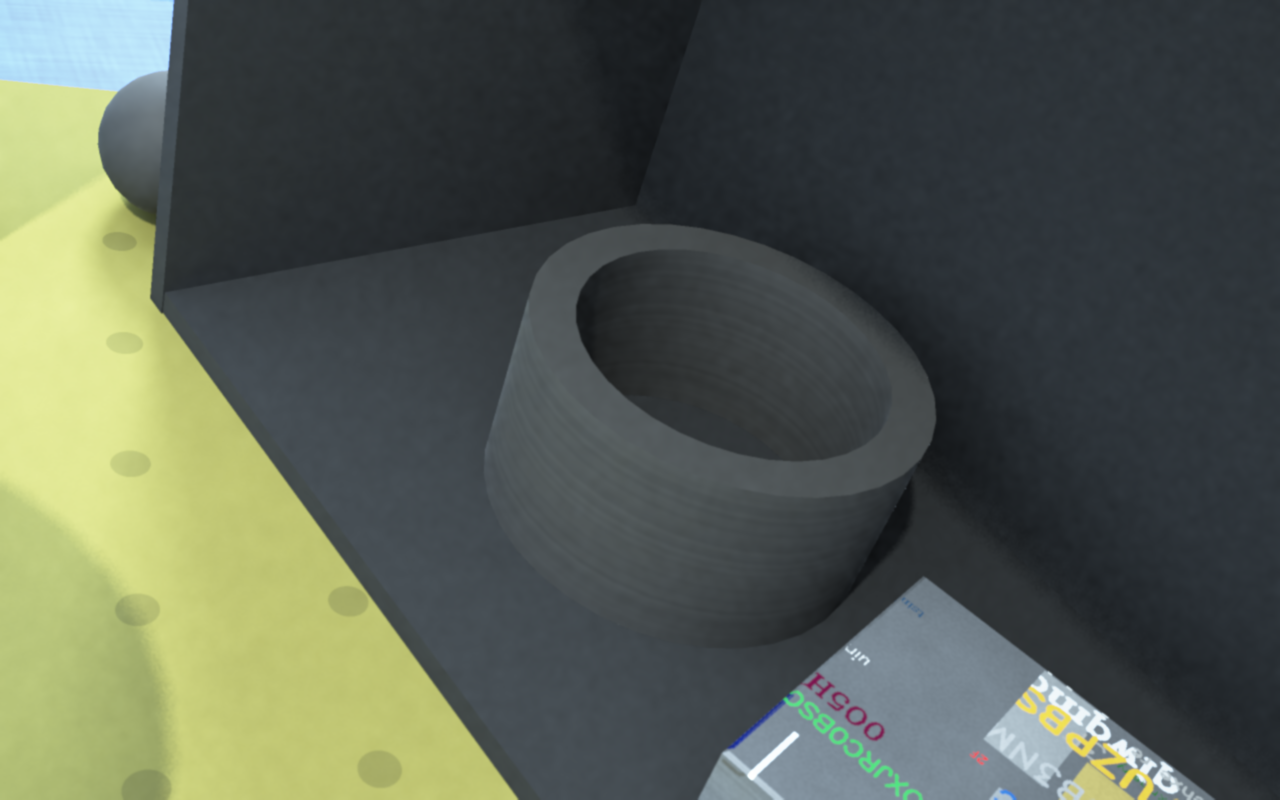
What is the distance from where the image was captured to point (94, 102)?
0.423 m

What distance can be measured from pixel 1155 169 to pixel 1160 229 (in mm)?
14

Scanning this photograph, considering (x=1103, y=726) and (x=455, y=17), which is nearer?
(x=1103, y=726)

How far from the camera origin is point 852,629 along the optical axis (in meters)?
0.330

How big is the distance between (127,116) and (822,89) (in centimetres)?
18.5

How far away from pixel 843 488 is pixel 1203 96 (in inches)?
4.59

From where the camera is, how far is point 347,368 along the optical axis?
0.351 m

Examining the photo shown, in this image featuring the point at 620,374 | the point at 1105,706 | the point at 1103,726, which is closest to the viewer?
the point at 1103,726

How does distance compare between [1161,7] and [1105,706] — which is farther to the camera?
[1105,706]

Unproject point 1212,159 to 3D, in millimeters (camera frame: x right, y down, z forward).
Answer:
(125, -52, 304)

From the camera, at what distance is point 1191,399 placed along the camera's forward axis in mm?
321

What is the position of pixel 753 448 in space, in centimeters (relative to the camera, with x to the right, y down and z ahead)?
(3.0, 1.3, 37.2)

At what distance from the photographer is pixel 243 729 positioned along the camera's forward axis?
10.68 inches

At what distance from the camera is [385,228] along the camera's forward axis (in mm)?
388

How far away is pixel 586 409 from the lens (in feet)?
0.943

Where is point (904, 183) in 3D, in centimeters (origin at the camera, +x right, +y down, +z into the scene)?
(7.0, -5.7, 36.9)

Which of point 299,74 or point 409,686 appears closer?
point 409,686

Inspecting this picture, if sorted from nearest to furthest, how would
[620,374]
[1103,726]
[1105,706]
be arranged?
[1103,726]
[1105,706]
[620,374]

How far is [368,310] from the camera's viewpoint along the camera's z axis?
14.62 inches

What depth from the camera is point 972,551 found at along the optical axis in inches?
14.37

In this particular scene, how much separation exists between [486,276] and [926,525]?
0.462 feet

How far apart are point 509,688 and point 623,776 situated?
3.0 cm

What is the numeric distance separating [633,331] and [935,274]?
0.081m
